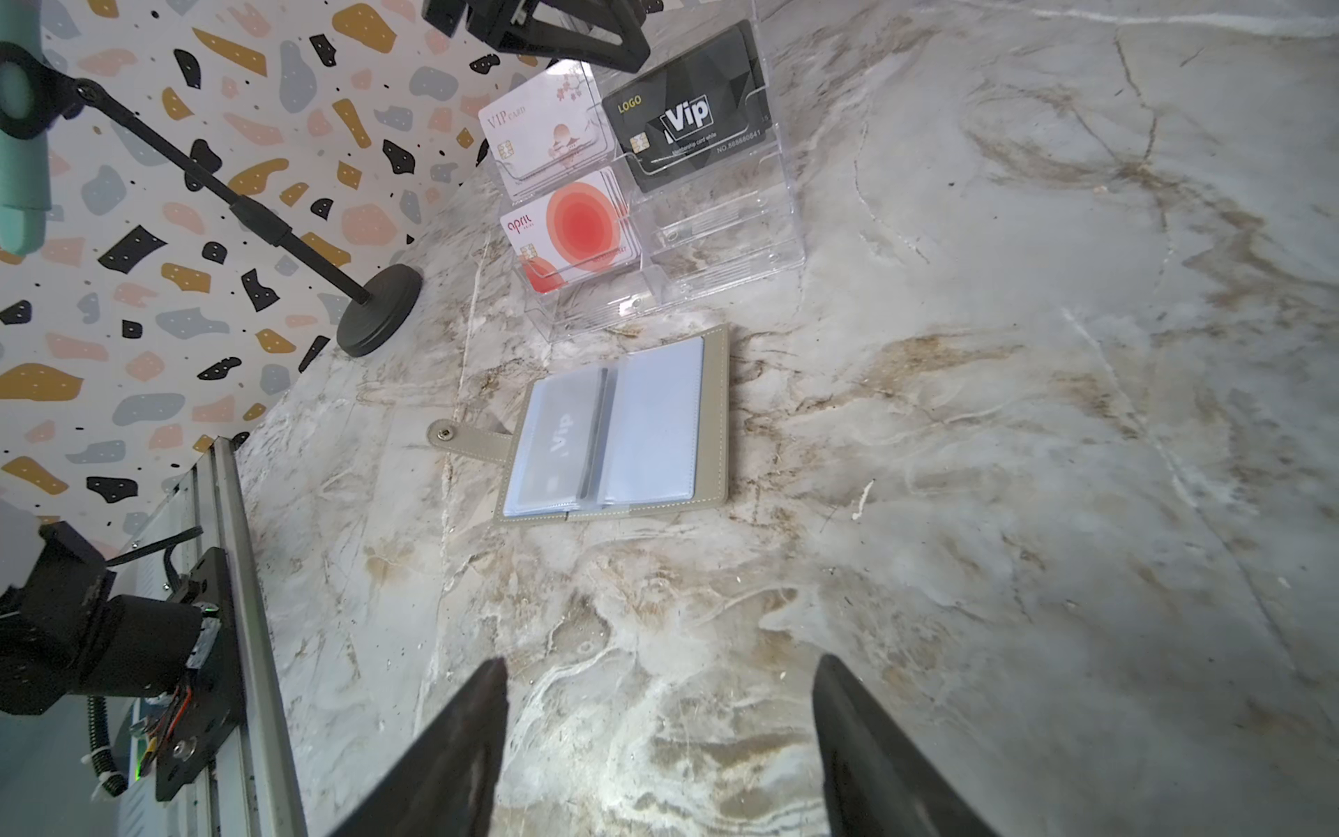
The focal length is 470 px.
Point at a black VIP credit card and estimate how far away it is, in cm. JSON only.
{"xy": [690, 114], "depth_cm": 27.4}
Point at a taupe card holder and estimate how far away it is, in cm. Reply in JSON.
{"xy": [453, 437], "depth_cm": 34.0}
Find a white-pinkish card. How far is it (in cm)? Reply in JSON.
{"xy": [569, 234], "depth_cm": 32.4}
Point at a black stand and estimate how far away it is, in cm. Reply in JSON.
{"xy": [383, 303], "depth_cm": 51.0}
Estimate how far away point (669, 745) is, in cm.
19.7
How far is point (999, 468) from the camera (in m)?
0.188
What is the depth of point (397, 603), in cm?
31.2
